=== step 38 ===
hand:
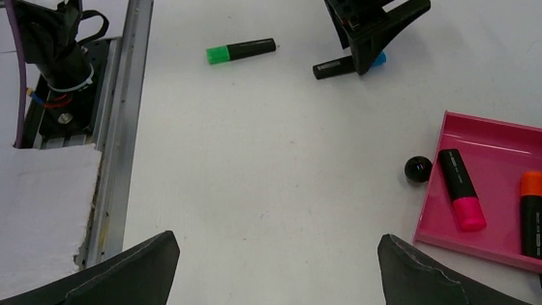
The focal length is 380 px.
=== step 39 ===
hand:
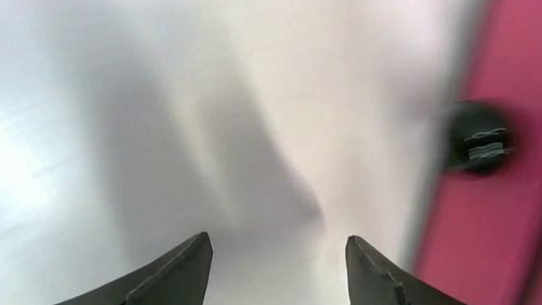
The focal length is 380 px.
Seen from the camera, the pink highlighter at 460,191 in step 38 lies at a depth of 404 mm.
